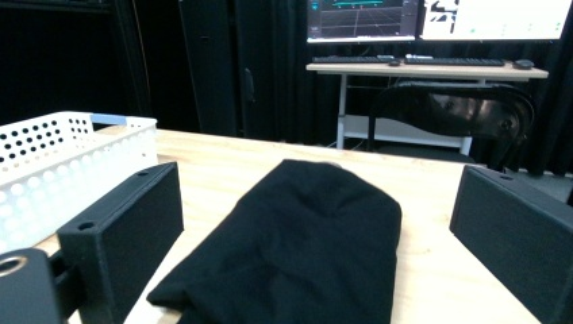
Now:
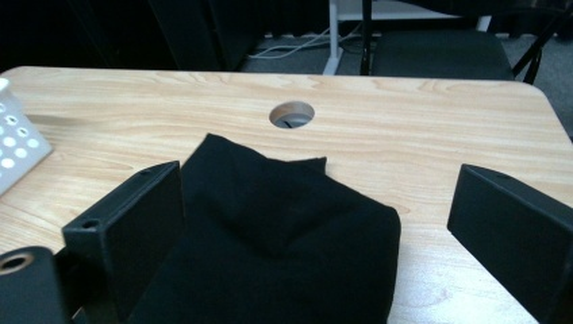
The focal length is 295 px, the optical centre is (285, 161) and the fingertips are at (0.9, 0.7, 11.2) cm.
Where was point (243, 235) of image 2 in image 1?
[311, 204]
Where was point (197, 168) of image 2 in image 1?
[283, 170]
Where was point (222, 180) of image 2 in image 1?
[299, 175]
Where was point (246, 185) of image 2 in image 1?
[314, 177]
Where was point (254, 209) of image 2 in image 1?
[319, 190]
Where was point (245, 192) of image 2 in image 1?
[313, 180]
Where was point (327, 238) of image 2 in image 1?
[361, 206]
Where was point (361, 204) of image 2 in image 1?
[378, 193]
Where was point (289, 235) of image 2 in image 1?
[339, 204]
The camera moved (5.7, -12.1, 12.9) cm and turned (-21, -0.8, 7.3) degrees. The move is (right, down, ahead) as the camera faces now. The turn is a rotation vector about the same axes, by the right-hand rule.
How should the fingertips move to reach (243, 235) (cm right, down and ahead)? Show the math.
Same point in image 1: (311, 204)
Lens distortion: small
Corrected for the turn = (311, 204) rotated by (21, 0.8, -7.3) degrees = (314, 91)
Shift in y = 91 - 235 = -144 px
Pixels from centre = 91 - 161 = -70 px
Depth = (focal length · move down - pixels from centre · move ahead) / shift = (295 · (-12.1) - (-70) · 12.9) / (-144) = (-3569.5 - (-903)) / (-144) = -2666.5 / (-144) = 18.5 cm
Right of the camera = (x - centre x) · depth / focal length = (243 - 285) · 18.5 / 295 = -2.6 cm
Down from the camera = (y - centre y) · depth / focal length = (235 - 161) · 18.5 / 295 = 4.6 cm
Offset = (right, down, depth) - fingertips = (-2.6, 4.6, 18.5) - (0.9, 0.7, 11.2) = (-3.5, 3.9, 7.3) cm
Would closing now pinch that exact spot? no
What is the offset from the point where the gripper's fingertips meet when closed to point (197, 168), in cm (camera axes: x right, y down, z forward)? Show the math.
Same point in image 1: (283, 170)
Lens distortion: small
Corrected for the turn = (283, 170) rotated by (21, 0.8, -7.3) degrees = (281, 58)
Shift in y = 58 - 168 = -110 px
Pixels from centre = 58 - 161 = -103 px
Depth = (focal length · move down - pixels from centre · move ahead) / shift = (295 · (-12.1) - (-103) · 12.9) / (-110) = (-3569.5 - (-1328.7)) / (-110) = -2240.8 / (-110) = 20.4 cm
Right of the camera = (x - centre x) · depth / focal length = (197 - 285) · 20.4 / 295 = -6.1 cm
Down from the camera = (y - centre y) · depth / focal length = (168 - 161) · 20.4 / 295 = 0.5 cm
Offset = (right, down, depth) - fingertips = (-6.1, 0.5, 20.4) - (0.9, 0.7, 11.2) = (-7.0, -0.2, 9.2) cm
Would closing now pinch that exact spot? no
